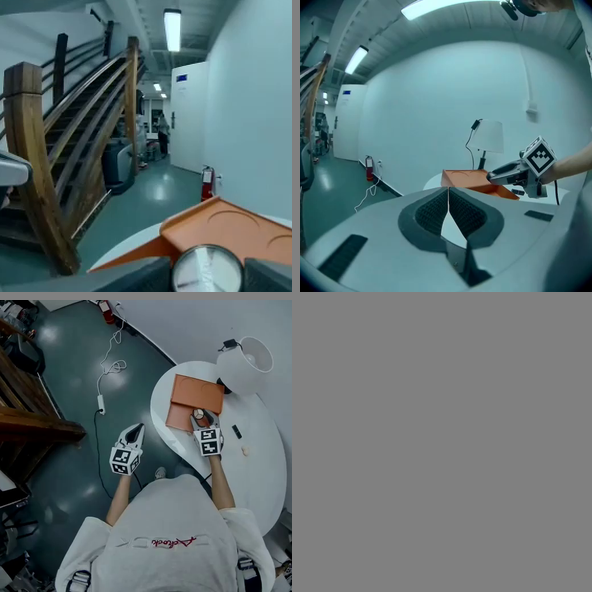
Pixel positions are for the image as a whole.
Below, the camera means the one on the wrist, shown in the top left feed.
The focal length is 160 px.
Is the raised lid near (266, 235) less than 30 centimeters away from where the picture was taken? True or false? true
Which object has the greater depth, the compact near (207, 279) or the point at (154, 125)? the point at (154, 125)
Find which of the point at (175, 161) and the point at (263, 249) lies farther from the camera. the point at (175, 161)
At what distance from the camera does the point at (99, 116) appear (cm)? approximately 177.8 centimeters
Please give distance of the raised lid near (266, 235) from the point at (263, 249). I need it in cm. approximately 2.9 centimeters
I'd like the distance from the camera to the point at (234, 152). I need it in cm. approximately 109.9 centimeters
